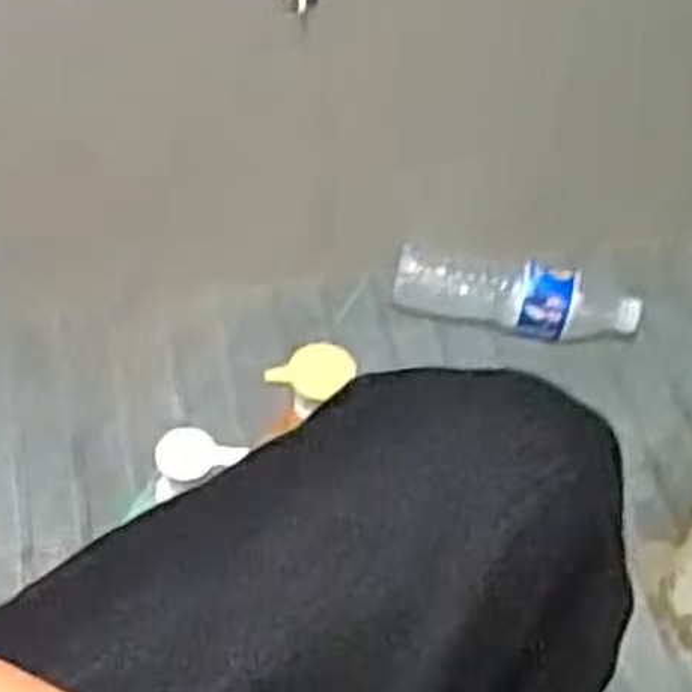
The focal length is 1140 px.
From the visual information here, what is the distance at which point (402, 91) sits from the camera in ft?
2.56

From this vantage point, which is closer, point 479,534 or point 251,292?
point 479,534

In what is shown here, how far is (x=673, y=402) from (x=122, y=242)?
0.49 meters

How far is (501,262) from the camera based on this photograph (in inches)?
40.61

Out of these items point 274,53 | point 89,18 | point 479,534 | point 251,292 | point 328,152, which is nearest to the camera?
point 479,534

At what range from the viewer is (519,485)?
409mm

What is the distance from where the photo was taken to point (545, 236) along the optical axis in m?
1.00

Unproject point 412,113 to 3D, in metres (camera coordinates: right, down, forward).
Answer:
(0.044, -0.156, 0.799)

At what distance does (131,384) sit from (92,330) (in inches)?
2.41

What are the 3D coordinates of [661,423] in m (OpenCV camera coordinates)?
(0.269, 0.069, 1.004)

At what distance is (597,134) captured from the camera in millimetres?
852

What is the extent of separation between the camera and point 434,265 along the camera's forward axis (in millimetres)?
1019

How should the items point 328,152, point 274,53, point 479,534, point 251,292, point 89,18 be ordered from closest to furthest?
point 479,534 < point 89,18 < point 274,53 < point 328,152 < point 251,292

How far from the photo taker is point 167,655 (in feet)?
1.31

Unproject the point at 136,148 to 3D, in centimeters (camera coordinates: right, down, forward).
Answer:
(-14.5, -13.4, 78.5)

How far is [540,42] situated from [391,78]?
9.6 cm

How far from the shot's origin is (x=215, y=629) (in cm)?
40.3

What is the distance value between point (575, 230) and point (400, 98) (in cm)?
27.3

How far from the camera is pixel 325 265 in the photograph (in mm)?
971

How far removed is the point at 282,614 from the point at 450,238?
2.039 feet

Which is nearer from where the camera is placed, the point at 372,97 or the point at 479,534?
the point at 479,534

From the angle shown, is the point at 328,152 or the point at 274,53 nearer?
the point at 274,53

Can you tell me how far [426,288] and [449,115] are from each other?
0.24 m
